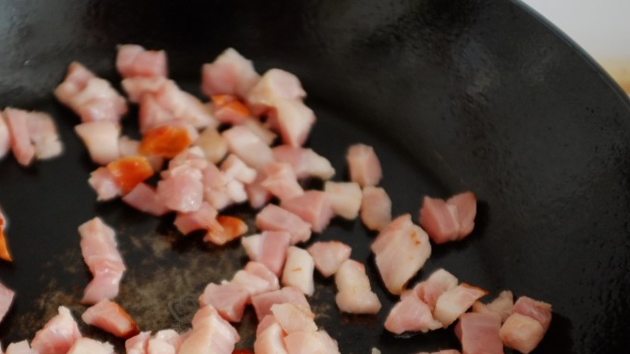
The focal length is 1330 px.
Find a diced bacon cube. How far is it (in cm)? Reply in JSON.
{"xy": [400, 251], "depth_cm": 36.7}
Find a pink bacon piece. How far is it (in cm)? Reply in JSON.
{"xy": [101, 260], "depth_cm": 36.6}
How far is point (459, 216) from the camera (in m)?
0.374
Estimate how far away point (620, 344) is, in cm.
34.2
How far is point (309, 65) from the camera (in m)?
0.409
